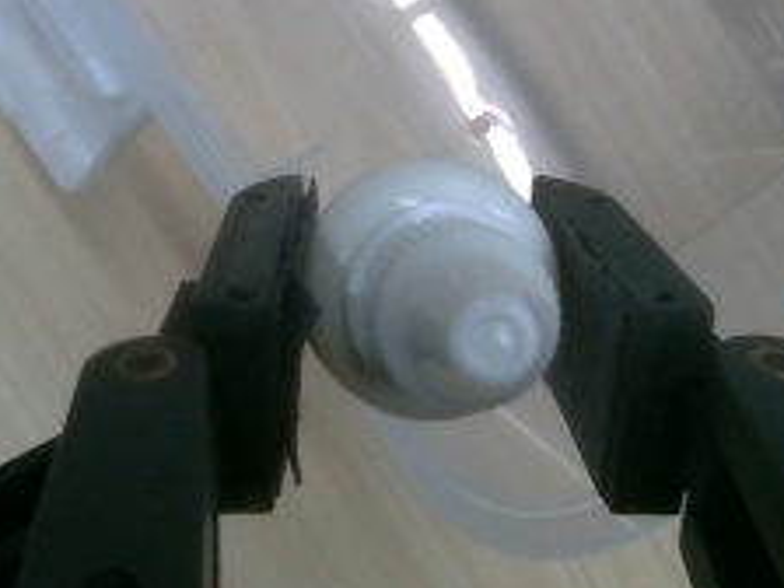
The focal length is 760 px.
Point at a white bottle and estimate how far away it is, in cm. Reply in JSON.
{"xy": [435, 292], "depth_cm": 7.7}
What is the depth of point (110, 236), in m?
0.245
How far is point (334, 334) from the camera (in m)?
0.086
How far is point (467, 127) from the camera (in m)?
0.254
